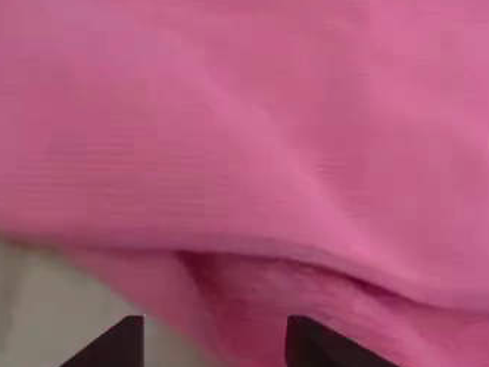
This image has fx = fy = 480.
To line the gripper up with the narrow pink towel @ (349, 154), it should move 40 mm to the right and 33 mm up.
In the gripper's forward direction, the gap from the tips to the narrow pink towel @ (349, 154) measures 47 mm.
